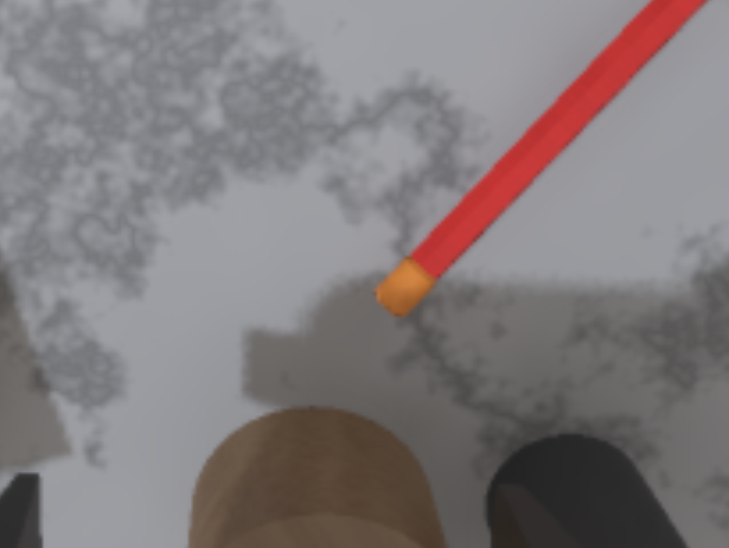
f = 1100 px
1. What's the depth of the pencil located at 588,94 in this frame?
about 19.7 centimeters
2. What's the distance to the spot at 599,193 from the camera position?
about 21.0 centimeters
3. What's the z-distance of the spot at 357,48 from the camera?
about 19.7 centimeters
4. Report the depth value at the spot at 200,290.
about 21.0 centimeters
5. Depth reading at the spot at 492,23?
about 19.7 centimeters
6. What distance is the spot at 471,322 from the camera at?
about 21.7 centimeters
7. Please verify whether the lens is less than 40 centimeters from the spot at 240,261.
yes
